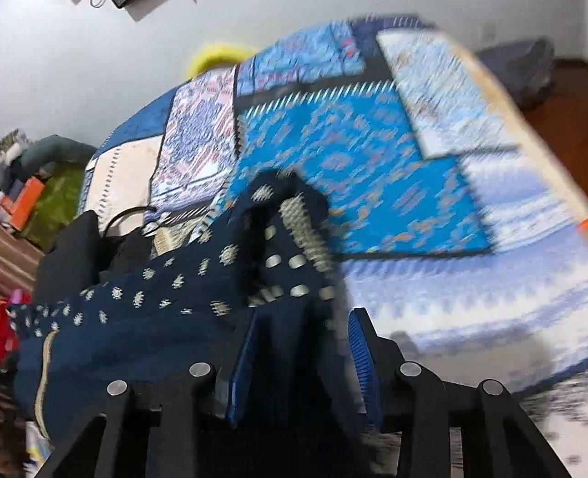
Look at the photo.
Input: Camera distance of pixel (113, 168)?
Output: 0.439m
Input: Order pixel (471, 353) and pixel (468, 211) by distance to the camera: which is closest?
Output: pixel (471, 353)
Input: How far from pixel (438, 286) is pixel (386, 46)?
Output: 0.367m
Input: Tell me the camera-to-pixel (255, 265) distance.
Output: 0.189m
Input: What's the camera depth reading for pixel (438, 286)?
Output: 0.184m
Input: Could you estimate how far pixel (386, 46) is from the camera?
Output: 0.342m
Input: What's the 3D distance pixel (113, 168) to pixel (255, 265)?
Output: 0.428m
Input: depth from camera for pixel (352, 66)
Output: 0.345m
